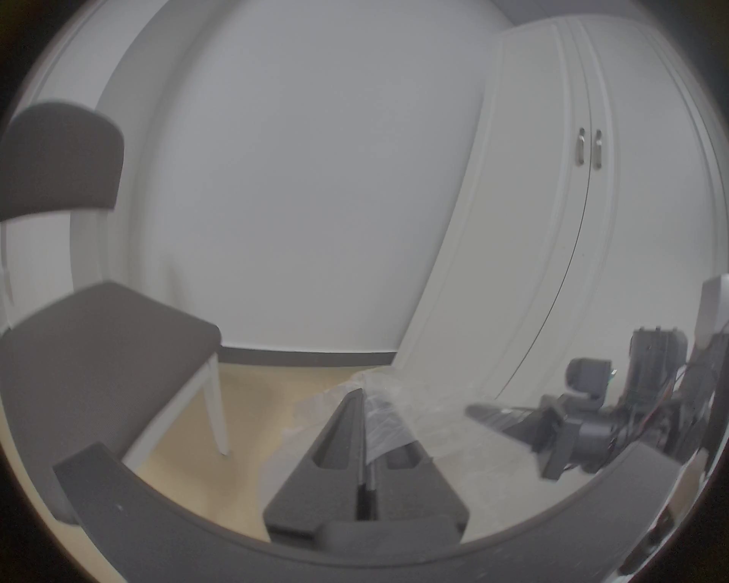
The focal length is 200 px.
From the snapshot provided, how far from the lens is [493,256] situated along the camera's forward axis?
0.468m

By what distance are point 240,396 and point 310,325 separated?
1.295ft

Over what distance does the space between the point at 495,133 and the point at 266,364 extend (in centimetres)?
124.3

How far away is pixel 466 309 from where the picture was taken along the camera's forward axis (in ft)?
1.727

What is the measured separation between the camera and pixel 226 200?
19.80 inches

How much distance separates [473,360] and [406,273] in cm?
50.8

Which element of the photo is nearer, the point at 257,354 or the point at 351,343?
the point at 257,354

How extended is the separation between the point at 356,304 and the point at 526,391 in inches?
26.65

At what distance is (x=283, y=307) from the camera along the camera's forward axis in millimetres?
723

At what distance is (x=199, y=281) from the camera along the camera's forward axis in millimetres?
555

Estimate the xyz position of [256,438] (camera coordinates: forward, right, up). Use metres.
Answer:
(0.476, -0.338, -0.460)

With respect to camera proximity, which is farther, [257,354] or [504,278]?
[257,354]

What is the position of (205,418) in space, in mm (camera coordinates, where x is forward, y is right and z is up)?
(451, -509, -407)

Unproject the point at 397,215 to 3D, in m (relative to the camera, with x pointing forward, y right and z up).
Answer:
(0.754, 0.135, 0.312)

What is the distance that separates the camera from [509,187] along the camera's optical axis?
425 mm

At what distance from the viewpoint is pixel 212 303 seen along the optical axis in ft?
1.971

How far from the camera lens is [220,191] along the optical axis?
1.587 feet

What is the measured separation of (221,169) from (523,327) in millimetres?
934

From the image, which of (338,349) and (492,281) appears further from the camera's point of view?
(338,349)

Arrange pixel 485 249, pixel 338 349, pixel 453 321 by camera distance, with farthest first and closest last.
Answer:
pixel 338 349, pixel 453 321, pixel 485 249

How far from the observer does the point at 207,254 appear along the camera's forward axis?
538 mm

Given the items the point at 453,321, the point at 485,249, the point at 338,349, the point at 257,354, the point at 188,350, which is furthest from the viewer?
the point at 338,349

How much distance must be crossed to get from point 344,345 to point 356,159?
2.575 feet
